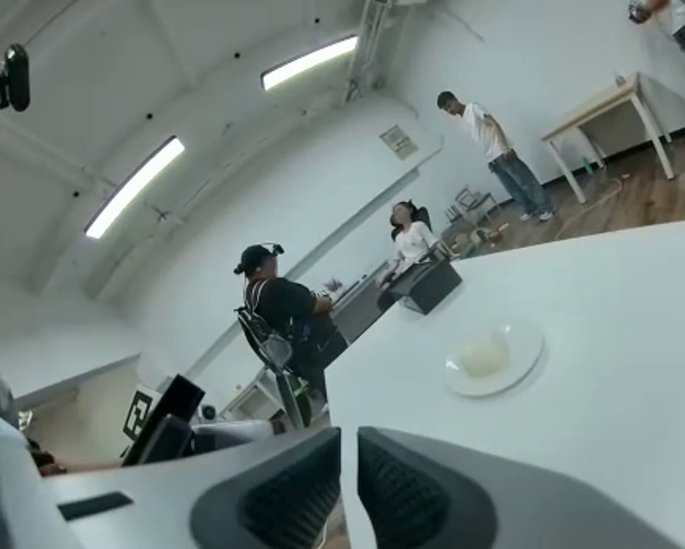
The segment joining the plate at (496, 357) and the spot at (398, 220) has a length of 2.0 m.
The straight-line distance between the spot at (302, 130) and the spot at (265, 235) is 1.7 m.
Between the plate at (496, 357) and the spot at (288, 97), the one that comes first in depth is the plate at (496, 357).
